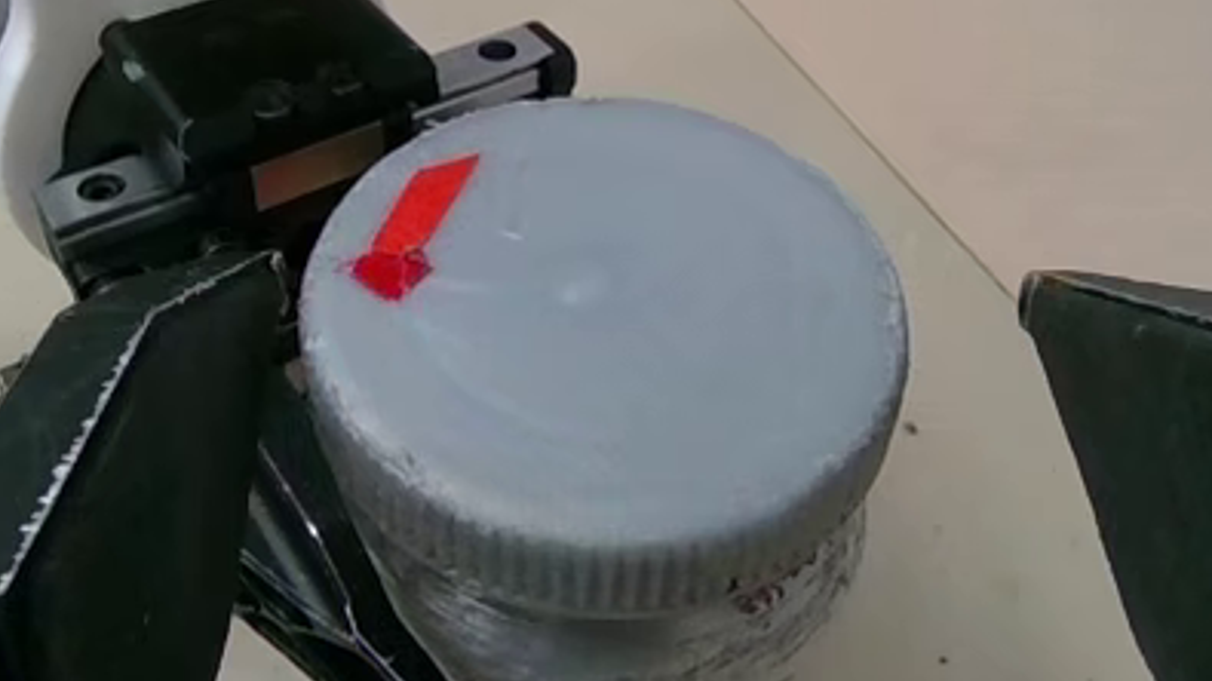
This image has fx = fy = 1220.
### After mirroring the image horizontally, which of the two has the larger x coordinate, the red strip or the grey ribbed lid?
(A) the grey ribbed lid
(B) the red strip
(B)

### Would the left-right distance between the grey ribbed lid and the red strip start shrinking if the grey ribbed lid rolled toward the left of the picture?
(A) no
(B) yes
(B)

